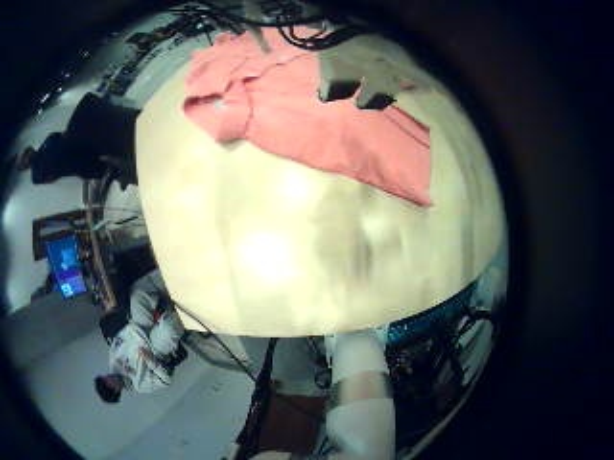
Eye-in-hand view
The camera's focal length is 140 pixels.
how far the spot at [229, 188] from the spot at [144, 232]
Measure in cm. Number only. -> 202.3
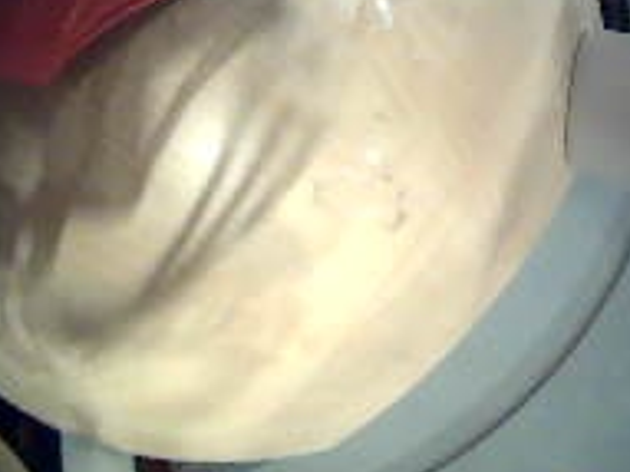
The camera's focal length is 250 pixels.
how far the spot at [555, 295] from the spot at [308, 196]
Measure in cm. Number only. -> 77.3
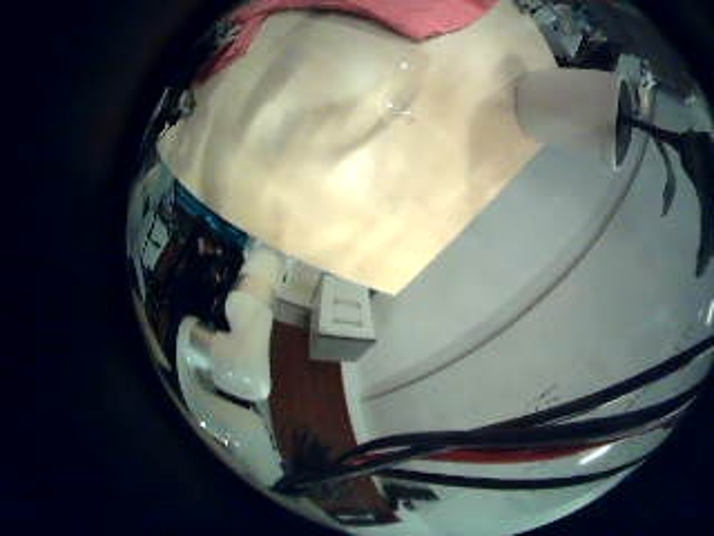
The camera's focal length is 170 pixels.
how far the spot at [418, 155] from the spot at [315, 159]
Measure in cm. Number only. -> 17.3
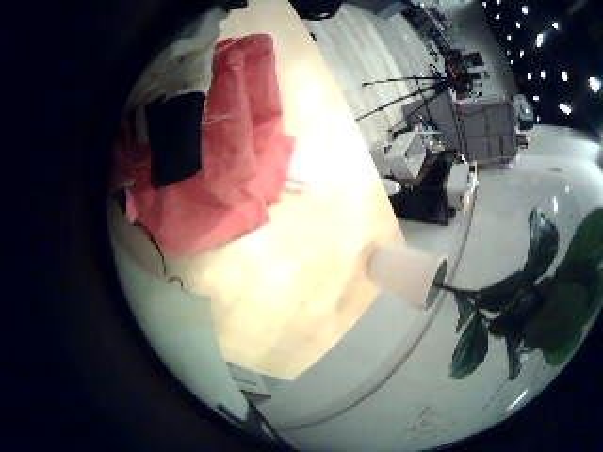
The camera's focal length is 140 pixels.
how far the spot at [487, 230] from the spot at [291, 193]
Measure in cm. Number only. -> 131.0
